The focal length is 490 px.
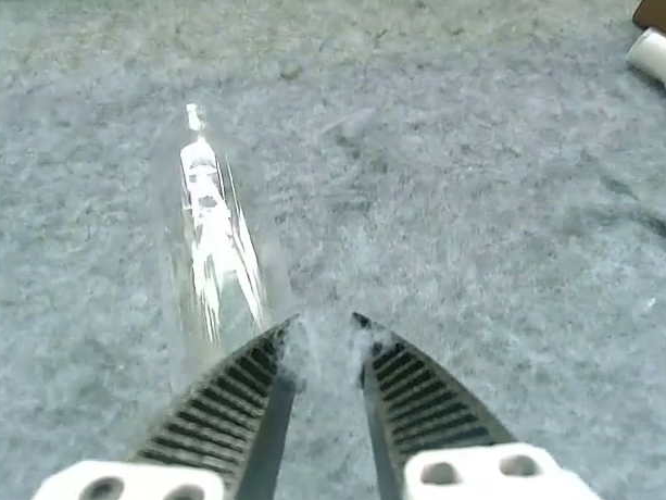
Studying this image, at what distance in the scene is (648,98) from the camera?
9.60 inches

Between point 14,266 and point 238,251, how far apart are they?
0.084 metres

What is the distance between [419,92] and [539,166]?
0.067m

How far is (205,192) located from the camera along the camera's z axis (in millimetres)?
207

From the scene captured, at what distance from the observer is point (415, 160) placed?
220 mm

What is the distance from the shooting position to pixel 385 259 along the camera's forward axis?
7.72 inches

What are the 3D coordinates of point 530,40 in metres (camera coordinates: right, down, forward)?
(0.105, -0.111, 0.261)

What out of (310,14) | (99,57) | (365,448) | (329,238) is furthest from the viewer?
(310,14)

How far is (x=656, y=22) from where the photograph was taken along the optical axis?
0.261 meters

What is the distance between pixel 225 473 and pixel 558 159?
202mm

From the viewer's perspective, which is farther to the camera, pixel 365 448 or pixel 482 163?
pixel 482 163

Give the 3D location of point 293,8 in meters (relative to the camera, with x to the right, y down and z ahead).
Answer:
(-0.021, -0.130, 0.265)

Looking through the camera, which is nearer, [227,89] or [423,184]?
[423,184]

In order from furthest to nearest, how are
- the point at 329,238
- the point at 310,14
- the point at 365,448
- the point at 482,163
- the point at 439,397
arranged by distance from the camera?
the point at 310,14 > the point at 482,163 > the point at 329,238 > the point at 365,448 > the point at 439,397

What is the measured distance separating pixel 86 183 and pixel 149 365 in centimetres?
8.6

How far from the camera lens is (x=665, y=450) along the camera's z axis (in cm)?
16.6

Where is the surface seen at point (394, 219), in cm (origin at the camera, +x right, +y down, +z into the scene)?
(2.6, -1.3, 20.5)

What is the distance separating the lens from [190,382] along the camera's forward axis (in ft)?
0.560

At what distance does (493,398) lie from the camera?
0.565 feet

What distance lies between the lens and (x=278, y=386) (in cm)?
11.0

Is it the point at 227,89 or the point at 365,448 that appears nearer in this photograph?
the point at 365,448

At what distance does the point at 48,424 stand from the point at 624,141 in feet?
0.863

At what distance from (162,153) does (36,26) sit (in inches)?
4.39
